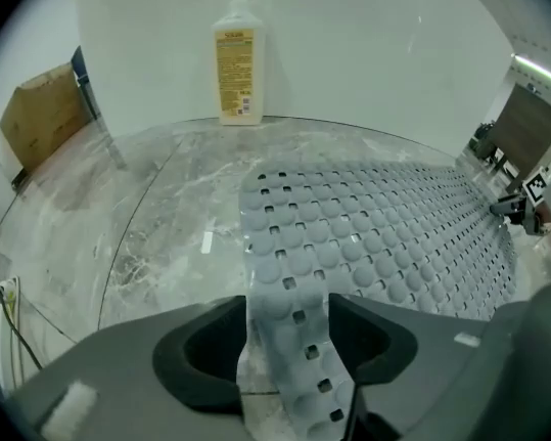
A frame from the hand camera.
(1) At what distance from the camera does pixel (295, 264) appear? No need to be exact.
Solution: 0.13 m
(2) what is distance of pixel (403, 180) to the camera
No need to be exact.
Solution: 0.22 m
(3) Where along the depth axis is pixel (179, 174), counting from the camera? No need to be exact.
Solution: 0.21 m
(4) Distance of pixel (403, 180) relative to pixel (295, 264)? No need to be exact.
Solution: 0.25 m
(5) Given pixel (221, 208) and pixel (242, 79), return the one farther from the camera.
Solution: Pixel (242, 79)
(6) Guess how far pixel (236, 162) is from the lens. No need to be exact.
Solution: 0.22 m
